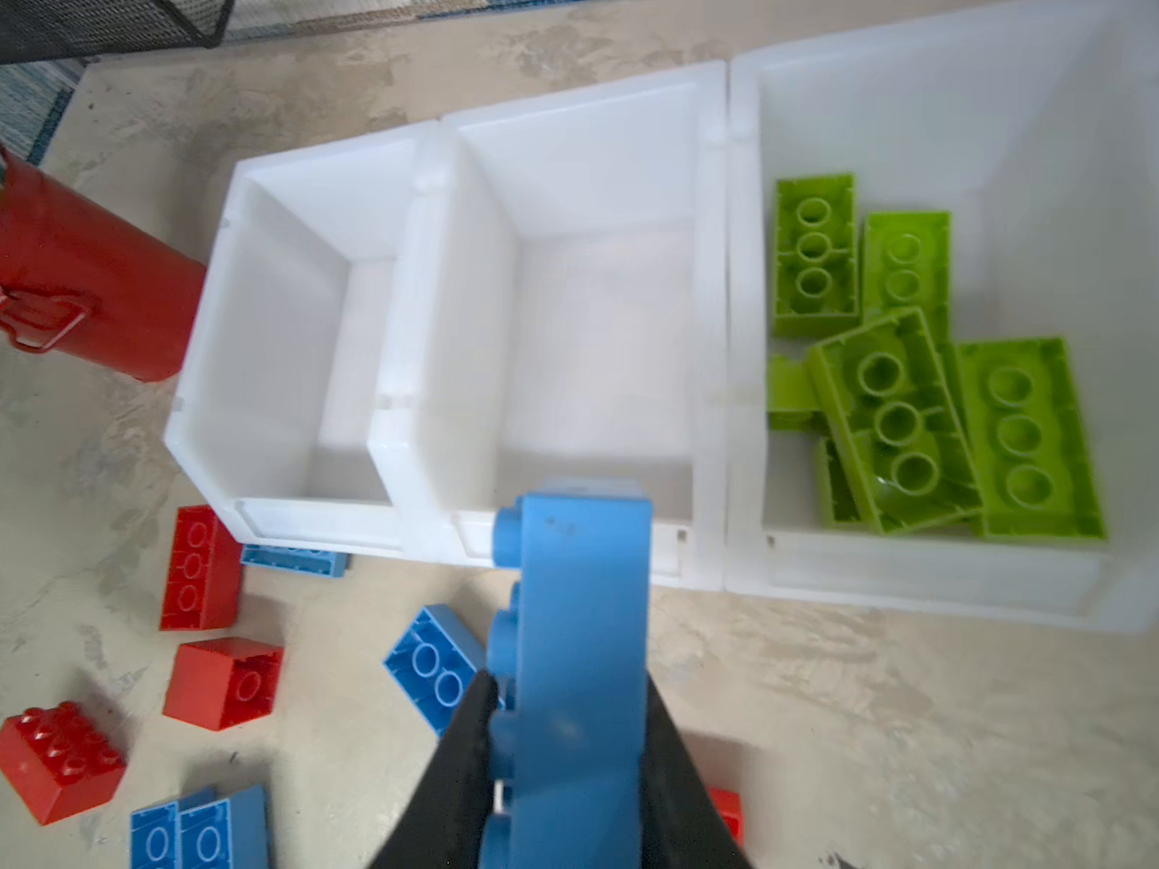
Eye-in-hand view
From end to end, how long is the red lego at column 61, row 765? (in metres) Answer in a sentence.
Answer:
Measured end to end, the red lego at column 61, row 765 is approximately 0.066 metres.
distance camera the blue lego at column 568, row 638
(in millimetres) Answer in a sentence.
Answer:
From the viewpoint of this photo, the blue lego at column 568, row 638 is 70 millimetres away.
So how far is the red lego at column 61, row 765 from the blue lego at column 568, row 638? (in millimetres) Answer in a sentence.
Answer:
The 3D distance between the red lego at column 61, row 765 and the blue lego at column 568, row 638 comes to 360 millimetres.
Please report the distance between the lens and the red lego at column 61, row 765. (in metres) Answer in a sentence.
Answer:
The depth of the red lego at column 61, row 765 is 0.263 metres.
